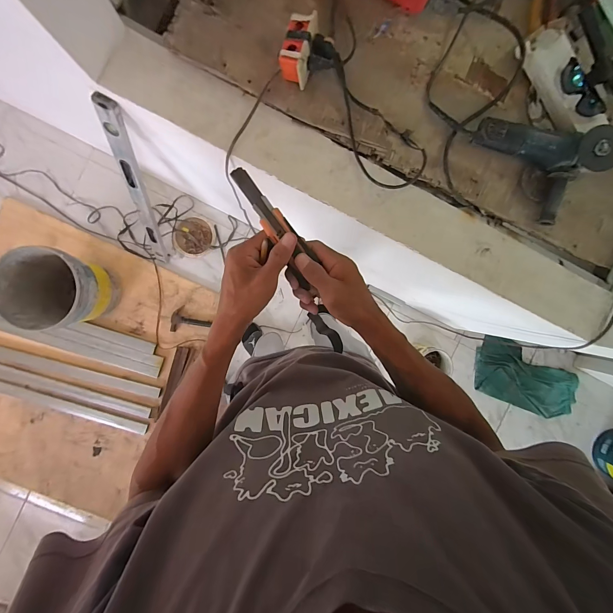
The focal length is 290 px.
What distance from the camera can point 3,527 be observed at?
136.2 centimetres

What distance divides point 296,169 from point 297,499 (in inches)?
25.67

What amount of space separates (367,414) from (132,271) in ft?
4.341

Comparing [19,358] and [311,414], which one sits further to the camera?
[19,358]

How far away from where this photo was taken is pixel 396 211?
2.313 ft

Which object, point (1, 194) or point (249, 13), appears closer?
point (249, 13)

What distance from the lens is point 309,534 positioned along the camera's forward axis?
21.7 cm

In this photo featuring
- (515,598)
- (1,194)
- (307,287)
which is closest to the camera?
(515,598)

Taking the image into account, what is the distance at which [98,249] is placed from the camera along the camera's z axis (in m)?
1.325

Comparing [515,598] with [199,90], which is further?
[199,90]

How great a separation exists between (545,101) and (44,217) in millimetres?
1843

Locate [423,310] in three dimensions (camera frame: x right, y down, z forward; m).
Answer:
(0.540, 0.018, 1.353)

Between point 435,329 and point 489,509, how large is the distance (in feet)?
4.552

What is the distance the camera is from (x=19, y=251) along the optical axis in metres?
1.071

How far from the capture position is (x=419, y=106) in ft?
2.230

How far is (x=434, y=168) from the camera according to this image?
688 mm

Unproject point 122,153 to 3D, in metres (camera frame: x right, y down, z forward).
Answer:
(-0.500, -0.414, 0.794)

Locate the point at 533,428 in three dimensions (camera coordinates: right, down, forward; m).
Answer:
(1.139, 0.612, 1.469)

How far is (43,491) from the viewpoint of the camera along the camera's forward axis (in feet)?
4.410

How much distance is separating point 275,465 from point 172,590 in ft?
0.400

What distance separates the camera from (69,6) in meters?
0.536

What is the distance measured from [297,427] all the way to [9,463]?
1717mm

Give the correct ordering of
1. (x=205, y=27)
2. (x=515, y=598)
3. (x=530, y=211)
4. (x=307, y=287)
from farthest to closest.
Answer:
(x=530, y=211) > (x=205, y=27) > (x=307, y=287) > (x=515, y=598)
